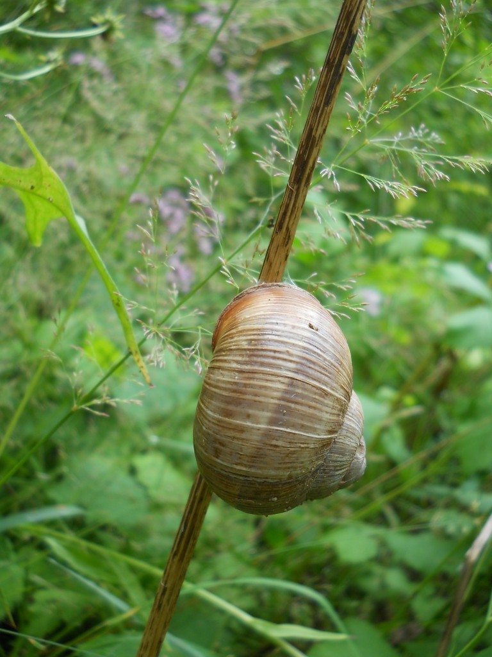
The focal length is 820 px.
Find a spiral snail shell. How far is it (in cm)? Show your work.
Location: (278, 403)
Edges: (278, 283), (278, 512)
Apparent span = 512 - 283 = 229 px
Real span ~ 4.0 cm
Depth = focal length * real span / apparent span = 820 * 4.0 / 229 = 14.3 cm
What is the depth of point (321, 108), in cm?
14.9
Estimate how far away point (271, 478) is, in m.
0.142
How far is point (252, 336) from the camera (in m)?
0.144
